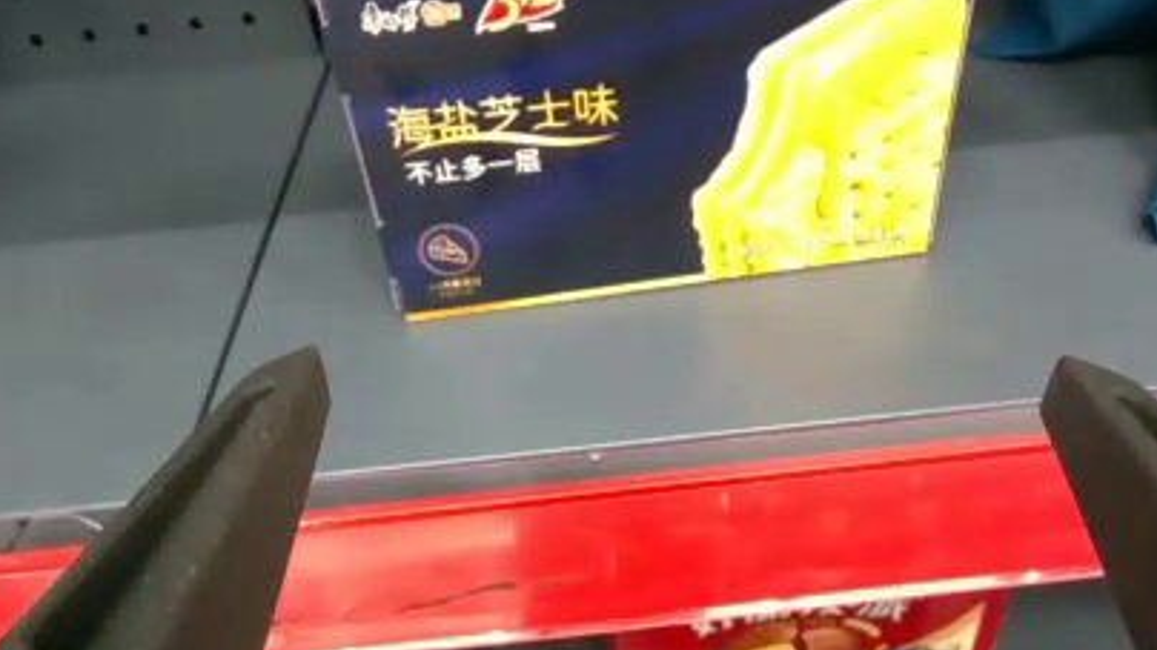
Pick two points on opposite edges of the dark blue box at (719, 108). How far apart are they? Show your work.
Actual size ≈ 17.1 cm
Endpoints: (347, 108), (955, 108)
Apparent size = 955 - 347 = 608 px
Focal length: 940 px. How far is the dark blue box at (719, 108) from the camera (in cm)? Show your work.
Distance = focal length × actual size / apparent size = 940 × 17.1 / 608 = 26.4 cm
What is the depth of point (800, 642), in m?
0.621
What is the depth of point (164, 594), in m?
0.081
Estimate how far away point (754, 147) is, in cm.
27.1
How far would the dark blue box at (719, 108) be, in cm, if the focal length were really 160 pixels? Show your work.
Distance = focal length × actual size / apparent size = 160 × 17.1 / 608 = 4.5 cm
